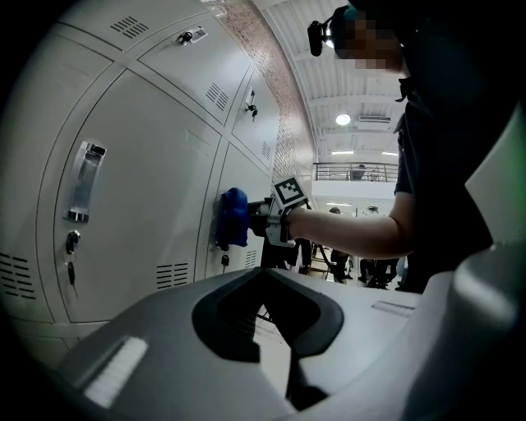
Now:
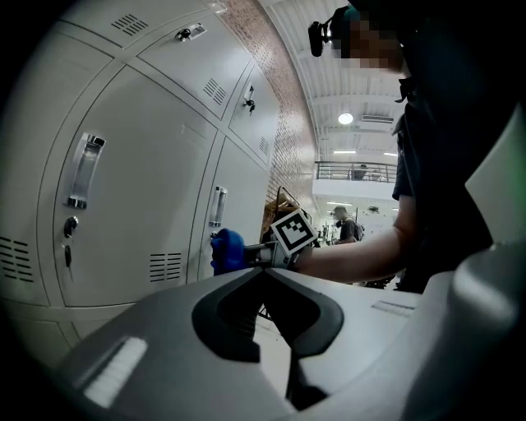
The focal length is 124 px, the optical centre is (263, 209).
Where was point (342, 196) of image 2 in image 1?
[341, 196]
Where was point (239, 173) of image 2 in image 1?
[243, 179]
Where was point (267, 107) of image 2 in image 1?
[268, 110]
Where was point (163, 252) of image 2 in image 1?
[170, 263]
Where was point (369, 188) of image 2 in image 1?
[368, 188]
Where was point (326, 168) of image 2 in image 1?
[325, 169]
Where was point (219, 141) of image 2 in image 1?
[222, 147]
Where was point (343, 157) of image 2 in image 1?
[342, 158]
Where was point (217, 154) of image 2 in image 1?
[221, 161]
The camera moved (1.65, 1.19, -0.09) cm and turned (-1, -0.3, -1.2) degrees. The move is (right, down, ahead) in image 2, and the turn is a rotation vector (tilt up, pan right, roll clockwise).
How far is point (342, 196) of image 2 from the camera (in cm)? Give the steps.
Same point in image 1: (341, 196)
Lens distortion: too large to triangulate
Estimated depth: about 420.6 cm
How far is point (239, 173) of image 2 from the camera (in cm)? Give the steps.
Same point in image 1: (243, 179)
Lens distortion: small
With the camera's turn undone = (243, 179) rotated by (1, 0.3, 1.2) degrees = (244, 176)
Disparity in x = 244 - 239 = 5 px, too small to triangulate
Estimated depth: about 38.4 cm
